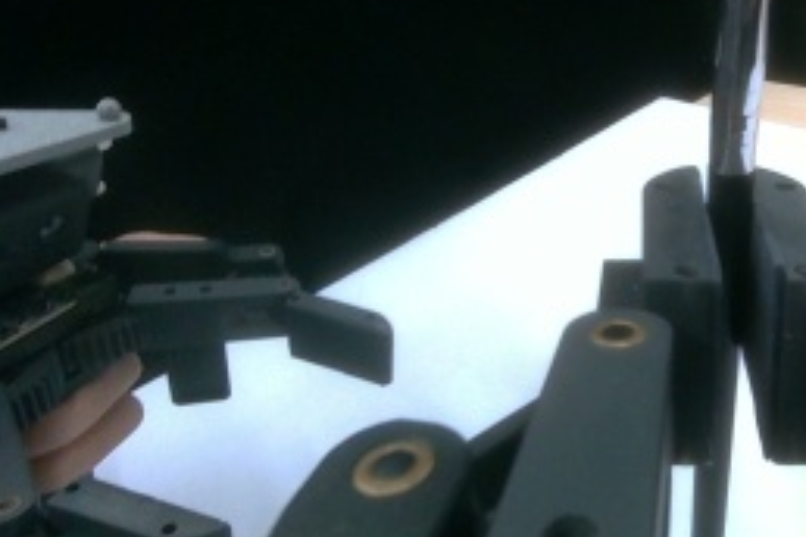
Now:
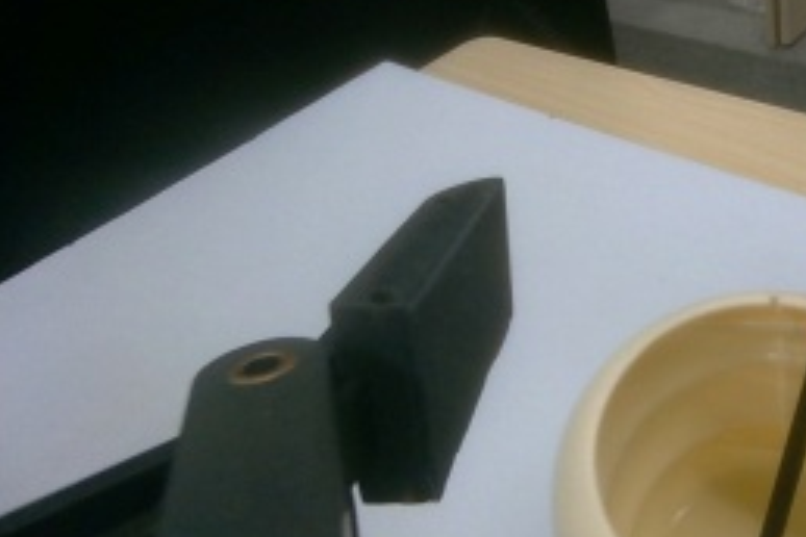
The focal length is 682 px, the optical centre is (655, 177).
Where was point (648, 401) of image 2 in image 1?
out of view
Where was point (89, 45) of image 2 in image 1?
[413, 106]
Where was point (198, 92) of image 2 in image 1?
[482, 147]
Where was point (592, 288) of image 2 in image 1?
out of view
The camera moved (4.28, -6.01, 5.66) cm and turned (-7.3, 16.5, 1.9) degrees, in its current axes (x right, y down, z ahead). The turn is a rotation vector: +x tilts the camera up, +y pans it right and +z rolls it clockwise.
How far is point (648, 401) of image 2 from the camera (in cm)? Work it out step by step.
Same point in image 1: out of view, so can't triangulate
Depth ~ 19.2 cm
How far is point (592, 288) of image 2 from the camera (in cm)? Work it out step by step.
Same point in image 1: out of view, so can't triangulate
Depth ~ 33.6 cm
